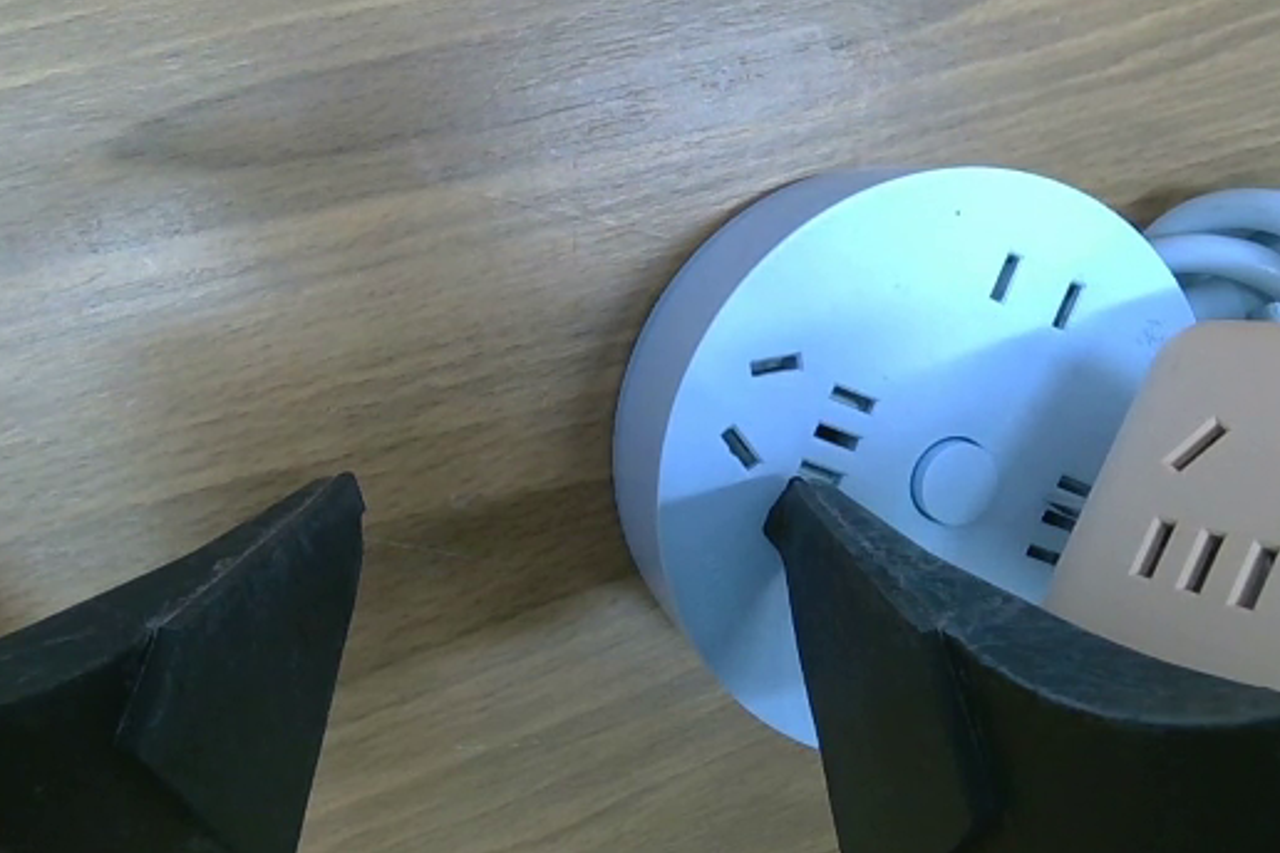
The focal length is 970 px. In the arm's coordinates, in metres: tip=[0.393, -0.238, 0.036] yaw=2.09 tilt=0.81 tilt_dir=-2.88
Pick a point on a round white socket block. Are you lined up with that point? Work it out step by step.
Round white socket block: at (928, 340)
Spot straight below the gripper: (542, 470)
Gap right in the image ≈ 0.055 m
Gap up in the image ≈ 0.022 m
Image right, in the arm's axes = (cos(yaw), sin(yaw)) = (cos(2.09), sin(2.09)) = (-0.496, 0.868)
Image up, in the arm's axes = (-sin(yaw), cos(yaw)) = (-0.868, -0.496)
Move = gap right × image right + gap up × image up = 0.055 × (-0.496, 0.868) + 0.022 × (-0.868, -0.496) = (-0.046, 0.037) m
Goal = tip + move = (0.393, -0.238) + (-0.046, 0.037) = (0.347, -0.201) m
Distance to move = √((-0.046)² + 0.037²) = 0.059 m
Lined up (within 0.02 m)? 0.059 ≥ 0.02, so no
